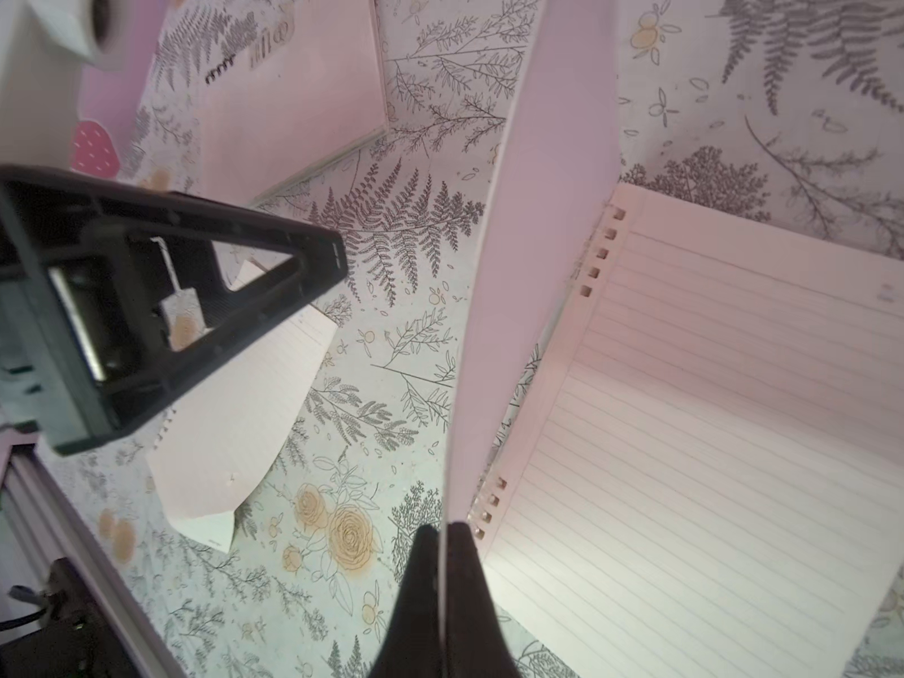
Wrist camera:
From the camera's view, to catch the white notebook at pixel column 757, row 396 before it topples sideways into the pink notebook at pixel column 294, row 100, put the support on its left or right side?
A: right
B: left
B

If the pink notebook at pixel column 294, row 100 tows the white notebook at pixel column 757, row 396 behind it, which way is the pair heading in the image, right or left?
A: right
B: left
B

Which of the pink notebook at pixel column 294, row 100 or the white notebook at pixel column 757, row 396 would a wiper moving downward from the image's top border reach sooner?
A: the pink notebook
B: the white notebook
A

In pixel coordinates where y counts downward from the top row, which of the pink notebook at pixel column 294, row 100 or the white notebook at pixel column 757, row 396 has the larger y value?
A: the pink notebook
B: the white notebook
B

